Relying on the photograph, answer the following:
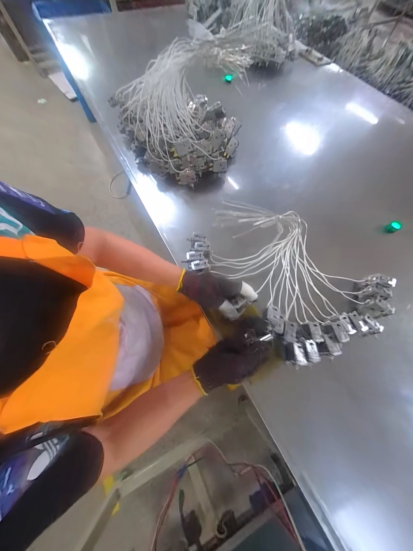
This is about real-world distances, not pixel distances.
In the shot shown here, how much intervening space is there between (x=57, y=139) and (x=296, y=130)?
2232mm

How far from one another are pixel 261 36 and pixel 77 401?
149.9 centimetres

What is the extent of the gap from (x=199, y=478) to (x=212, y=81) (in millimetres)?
2269

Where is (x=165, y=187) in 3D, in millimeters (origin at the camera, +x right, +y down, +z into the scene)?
(-135, -293, 596)

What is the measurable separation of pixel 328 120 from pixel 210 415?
6.652 ft

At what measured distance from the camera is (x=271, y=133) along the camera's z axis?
138.4 centimetres

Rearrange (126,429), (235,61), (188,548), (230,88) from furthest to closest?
(230,88), (235,61), (188,548), (126,429)

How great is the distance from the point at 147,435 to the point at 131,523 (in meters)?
1.11

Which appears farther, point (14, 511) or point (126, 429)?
point (126, 429)

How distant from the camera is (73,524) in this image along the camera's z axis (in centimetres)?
68.2

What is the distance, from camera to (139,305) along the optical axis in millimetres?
430

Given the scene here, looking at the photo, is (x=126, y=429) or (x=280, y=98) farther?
(x=280, y=98)

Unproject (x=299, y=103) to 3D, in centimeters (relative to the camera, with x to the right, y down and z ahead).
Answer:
(60.0, -110.7, 115.0)

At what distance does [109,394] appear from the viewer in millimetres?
326

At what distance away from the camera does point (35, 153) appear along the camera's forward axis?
1.79 meters

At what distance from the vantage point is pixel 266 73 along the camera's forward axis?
1002 millimetres

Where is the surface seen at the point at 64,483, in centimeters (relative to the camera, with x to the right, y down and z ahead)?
(-17.0, 25.0, 21.5)

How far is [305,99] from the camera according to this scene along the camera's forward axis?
1108 millimetres

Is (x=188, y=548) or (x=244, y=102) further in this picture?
(x=244, y=102)

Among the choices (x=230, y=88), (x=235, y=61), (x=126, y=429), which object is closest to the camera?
(x=126, y=429)

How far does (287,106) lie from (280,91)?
116 millimetres

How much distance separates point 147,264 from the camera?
1.126 ft

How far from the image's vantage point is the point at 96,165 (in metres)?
1.85
